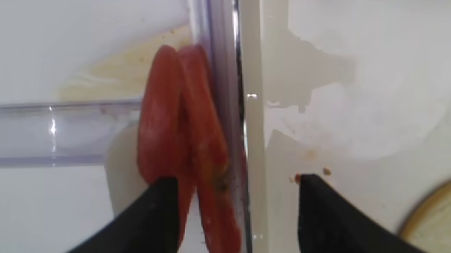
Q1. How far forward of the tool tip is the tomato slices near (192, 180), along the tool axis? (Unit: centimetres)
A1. Around 3.0 centimetres.

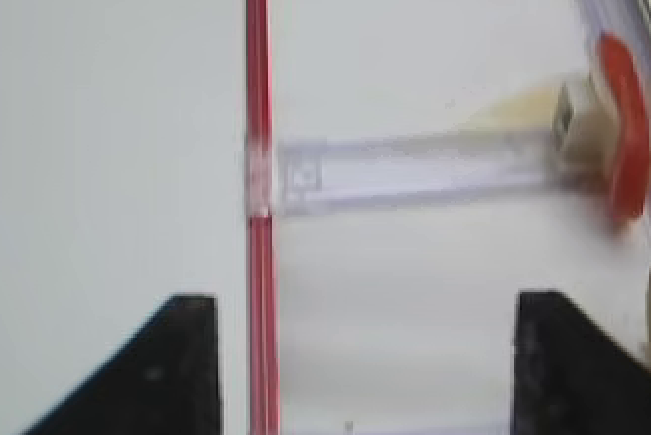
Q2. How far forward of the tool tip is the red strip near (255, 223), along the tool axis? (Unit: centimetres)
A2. Around 26.4 centimetres.

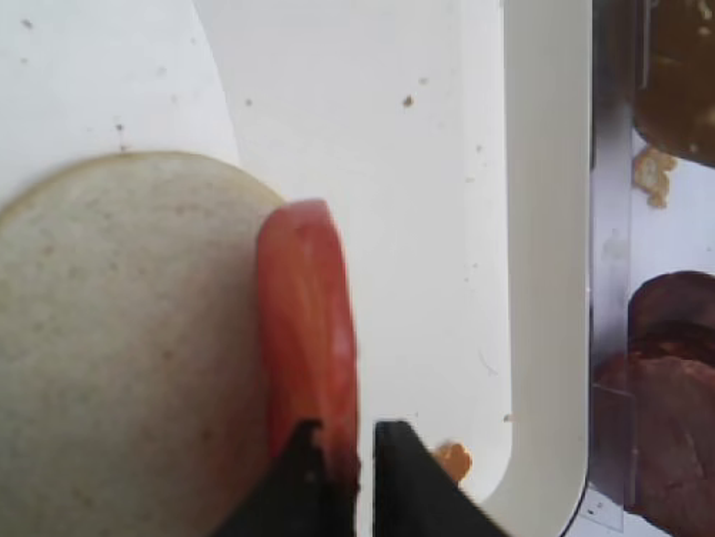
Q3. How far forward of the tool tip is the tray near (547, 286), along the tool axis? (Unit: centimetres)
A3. Around 10.2 centimetres.

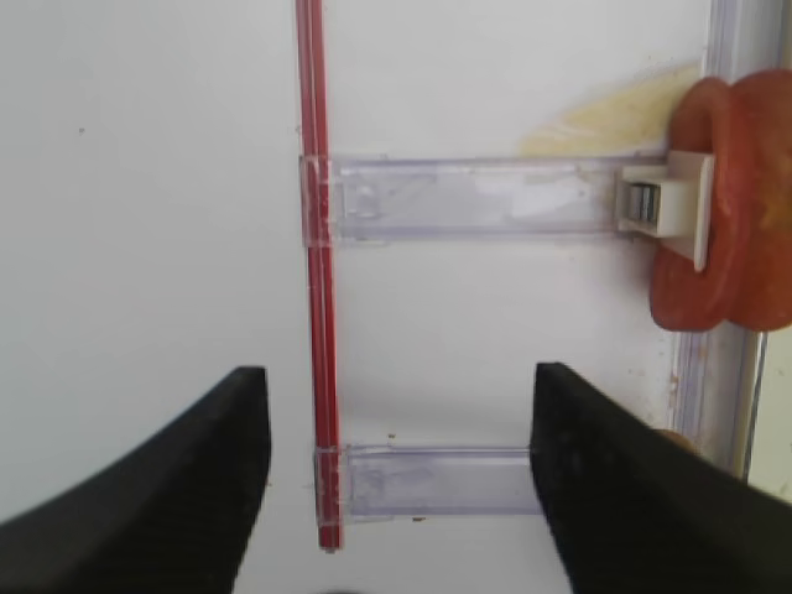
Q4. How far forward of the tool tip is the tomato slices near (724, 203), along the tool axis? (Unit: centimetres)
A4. Around 9.9 centimetres.

